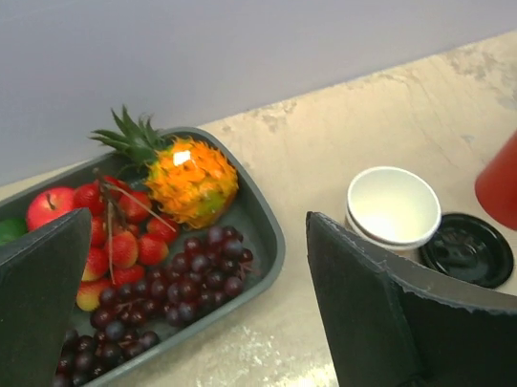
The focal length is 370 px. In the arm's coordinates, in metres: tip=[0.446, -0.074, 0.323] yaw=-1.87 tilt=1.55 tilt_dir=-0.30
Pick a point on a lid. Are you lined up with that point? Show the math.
Lid: at (466, 248)
Going straight down, the gripper lands at: (240, 377)
Error right in the picture: about 0.264 m
Error up in the picture: about 0.117 m
Picture right, in the arm's axes = (cos(yaw), sin(yaw)) = (cos(-1.87), sin(-1.87)) = (-0.295, -0.956)
Picture up, in the arm's axes = (-sin(yaw), cos(yaw)) = (0.956, -0.295)
Move = error right * picture right + error up * picture up = 0.264 * (-0.295, -0.956) + 0.117 * (0.956, -0.295) = (0.034, -0.287) m
Target = tip + move = (0.446, -0.074) + (0.034, -0.287) = (0.480, -0.361) m
Distance to move = sqrt(0.034^2 + (-0.287)^2) = 0.289 m
Lined up (within 0.02 m)? 0.289 >= 0.02, so no
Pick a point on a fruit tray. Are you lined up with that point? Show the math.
Fruit tray: at (250, 215)
Going straight down, the gripper lands at: (240, 377)
Error right in the picture: about 0.022 m
Error up in the picture: about 0.175 m
Picture right, in the arm's axes = (cos(yaw), sin(yaw)) = (cos(-1.87), sin(-1.87)) = (-0.295, -0.956)
Picture up, in the arm's axes = (-sin(yaw), cos(yaw)) = (0.956, -0.295)
Move = error right * picture right + error up * picture up = 0.022 * (-0.295, -0.956) + 0.175 * (0.956, -0.295) = (0.161, -0.073) m
Target = tip + move = (0.446, -0.074) + (0.161, -0.073) = (0.607, -0.147) m
Distance to move = sqrt(0.161^2 + (-0.073)^2) = 0.177 m
Lined up (within 0.02 m)? 0.177 >= 0.02, so no
